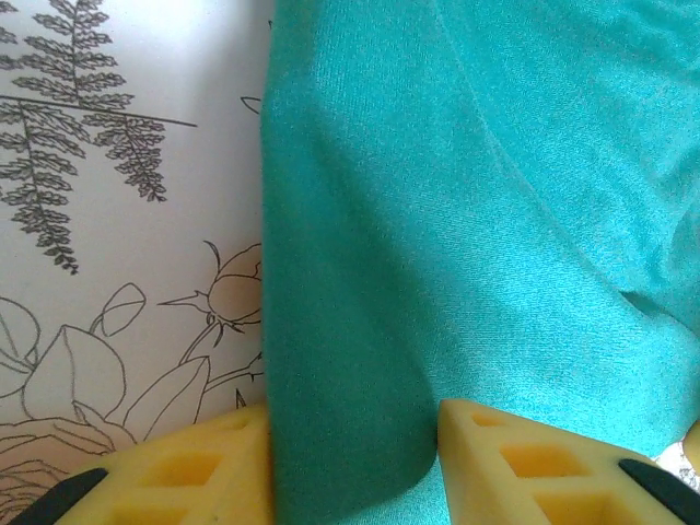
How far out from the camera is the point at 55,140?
0.072 metres

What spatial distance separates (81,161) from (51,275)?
20 mm

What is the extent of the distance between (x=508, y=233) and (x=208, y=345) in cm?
7.3

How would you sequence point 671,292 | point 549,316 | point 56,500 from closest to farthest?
point 56,500 → point 549,316 → point 671,292

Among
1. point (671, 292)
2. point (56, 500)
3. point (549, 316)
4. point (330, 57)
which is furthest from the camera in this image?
point (671, 292)

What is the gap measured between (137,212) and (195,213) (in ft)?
0.034

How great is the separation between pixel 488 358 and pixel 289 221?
5.8 cm

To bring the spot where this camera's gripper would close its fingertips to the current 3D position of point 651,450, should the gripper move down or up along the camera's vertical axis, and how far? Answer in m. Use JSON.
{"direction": "down", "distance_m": 0.028}

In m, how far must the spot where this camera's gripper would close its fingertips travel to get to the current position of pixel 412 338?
0.021

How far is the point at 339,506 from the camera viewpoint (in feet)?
0.277

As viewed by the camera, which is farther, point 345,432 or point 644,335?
point 644,335

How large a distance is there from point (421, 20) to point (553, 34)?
0.047 m

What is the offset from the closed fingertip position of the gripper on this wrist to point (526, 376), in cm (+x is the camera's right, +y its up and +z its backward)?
(4.2, 0.5, -1.5)

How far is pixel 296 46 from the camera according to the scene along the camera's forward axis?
82 mm

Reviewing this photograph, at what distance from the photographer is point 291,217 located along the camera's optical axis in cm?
8.4

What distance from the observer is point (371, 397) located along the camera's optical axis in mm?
88

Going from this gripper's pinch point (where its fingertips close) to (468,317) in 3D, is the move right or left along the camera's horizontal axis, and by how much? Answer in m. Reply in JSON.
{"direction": "right", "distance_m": 0.025}

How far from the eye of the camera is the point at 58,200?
7.2cm

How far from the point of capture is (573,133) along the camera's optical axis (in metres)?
0.119

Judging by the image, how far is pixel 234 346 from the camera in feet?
0.292

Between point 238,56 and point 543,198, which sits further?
point 543,198

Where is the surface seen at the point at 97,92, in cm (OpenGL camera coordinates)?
(-4.5, 3.0, -7.5)

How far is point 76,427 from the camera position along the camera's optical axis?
0.246 feet

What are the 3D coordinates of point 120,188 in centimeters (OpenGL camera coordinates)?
(-4.3, 1.4, -7.7)

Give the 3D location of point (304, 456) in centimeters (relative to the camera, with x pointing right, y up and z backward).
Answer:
(-1.0, -3.8, -8.3)

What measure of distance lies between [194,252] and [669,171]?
0.146 m
